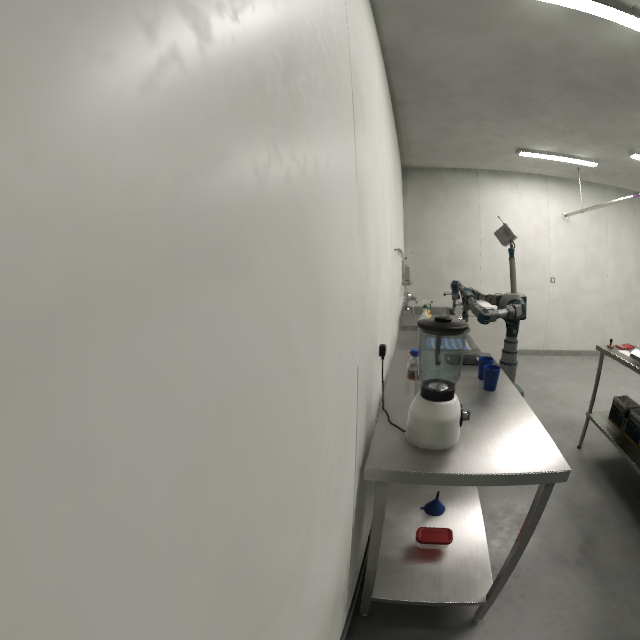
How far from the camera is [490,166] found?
3.983 meters

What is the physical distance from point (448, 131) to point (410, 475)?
3.559 meters

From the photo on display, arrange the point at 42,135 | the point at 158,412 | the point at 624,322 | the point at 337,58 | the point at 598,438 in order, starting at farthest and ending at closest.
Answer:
1. the point at 624,322
2. the point at 598,438
3. the point at 337,58
4. the point at 158,412
5. the point at 42,135

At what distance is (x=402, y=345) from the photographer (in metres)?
2.117

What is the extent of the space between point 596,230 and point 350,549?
577.6 centimetres

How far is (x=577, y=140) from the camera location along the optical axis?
2.387 meters

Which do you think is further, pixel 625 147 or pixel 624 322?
pixel 624 322

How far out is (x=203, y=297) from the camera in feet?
0.536

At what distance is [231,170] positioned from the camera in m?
0.179

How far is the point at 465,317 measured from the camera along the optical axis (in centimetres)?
225.1

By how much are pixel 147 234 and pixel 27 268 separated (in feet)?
0.191

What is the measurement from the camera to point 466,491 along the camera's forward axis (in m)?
1.490

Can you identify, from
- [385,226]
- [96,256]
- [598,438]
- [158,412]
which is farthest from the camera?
[598,438]

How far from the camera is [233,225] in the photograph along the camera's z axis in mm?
188

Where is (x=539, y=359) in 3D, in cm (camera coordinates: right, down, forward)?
(345.5, 62.2, 419.6)

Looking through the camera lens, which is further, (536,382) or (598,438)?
(536,382)

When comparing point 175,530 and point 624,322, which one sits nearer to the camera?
point 175,530

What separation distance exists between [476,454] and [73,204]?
983 millimetres

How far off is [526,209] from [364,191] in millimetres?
4811

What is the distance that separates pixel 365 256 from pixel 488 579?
4.489 feet

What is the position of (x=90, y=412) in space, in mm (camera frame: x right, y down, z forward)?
(-84, 34, 93)

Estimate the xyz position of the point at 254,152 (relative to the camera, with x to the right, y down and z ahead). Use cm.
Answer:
(-4.7, -12.0, 20.5)

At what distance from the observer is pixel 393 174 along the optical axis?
2058mm
